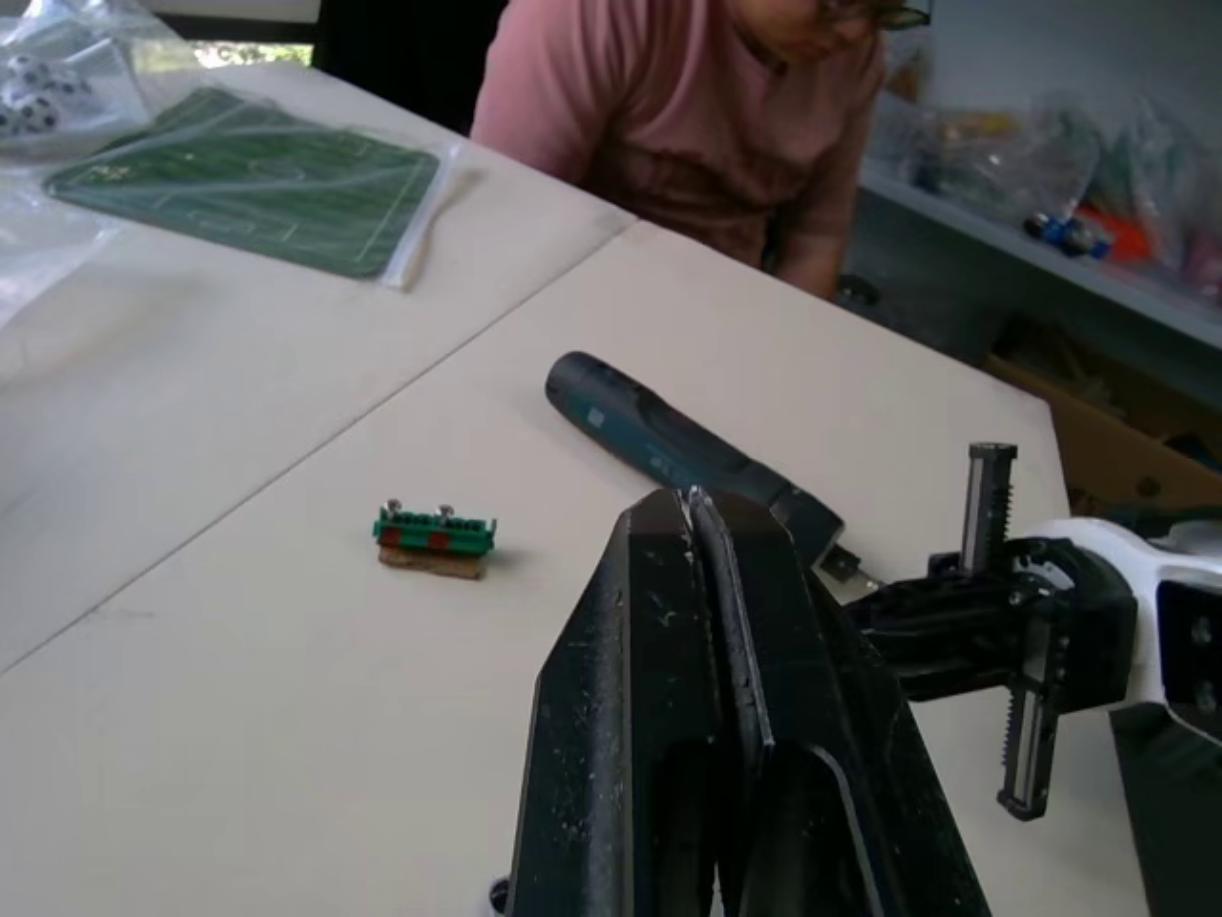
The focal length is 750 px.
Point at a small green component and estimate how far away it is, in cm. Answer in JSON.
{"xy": [401, 530], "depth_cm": 29.8}
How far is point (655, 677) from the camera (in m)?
0.06
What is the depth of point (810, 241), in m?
0.89
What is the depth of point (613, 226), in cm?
61.9
